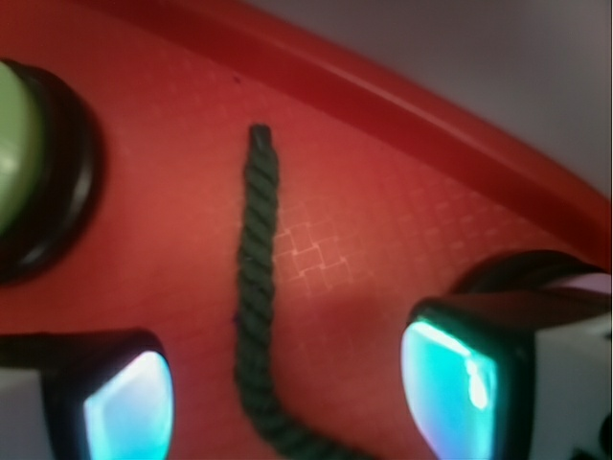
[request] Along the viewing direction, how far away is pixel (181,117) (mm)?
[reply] 127 mm
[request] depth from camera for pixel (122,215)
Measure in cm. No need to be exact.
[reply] 12 cm
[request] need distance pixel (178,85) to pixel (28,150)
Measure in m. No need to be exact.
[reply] 0.06 m
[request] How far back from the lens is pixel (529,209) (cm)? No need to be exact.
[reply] 13 cm
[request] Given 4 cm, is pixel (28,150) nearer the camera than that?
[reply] No
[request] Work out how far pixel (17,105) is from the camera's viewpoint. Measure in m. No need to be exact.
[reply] 0.09 m
